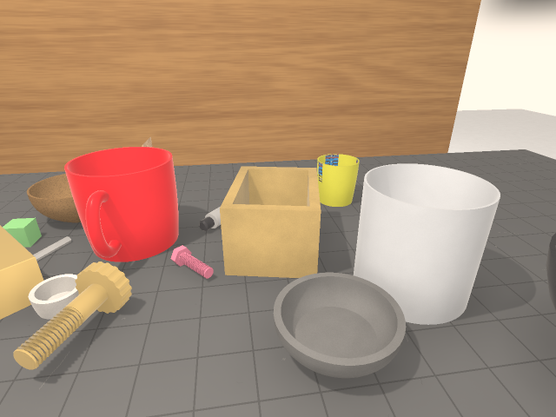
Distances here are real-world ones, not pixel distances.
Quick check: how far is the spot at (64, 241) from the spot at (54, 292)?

3 inches.

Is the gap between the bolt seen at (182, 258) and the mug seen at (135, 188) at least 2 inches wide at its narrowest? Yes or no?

No.

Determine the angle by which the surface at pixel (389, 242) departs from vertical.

0 degrees.

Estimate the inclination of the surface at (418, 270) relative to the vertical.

0 degrees.

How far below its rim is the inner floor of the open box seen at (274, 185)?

2 inches.

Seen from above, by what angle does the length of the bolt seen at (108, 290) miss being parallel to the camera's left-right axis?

77 degrees.

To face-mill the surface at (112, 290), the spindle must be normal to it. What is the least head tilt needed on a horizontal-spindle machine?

1 degree.

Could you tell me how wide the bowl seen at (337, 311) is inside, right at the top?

3 inches.

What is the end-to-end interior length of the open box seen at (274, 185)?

3 inches.

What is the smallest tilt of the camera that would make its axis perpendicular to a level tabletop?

65 degrees.

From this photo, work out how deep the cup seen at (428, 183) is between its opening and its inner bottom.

3 inches.

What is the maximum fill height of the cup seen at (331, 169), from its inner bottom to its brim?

2 inches.

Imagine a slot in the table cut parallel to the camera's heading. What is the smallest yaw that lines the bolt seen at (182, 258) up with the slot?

49 degrees.

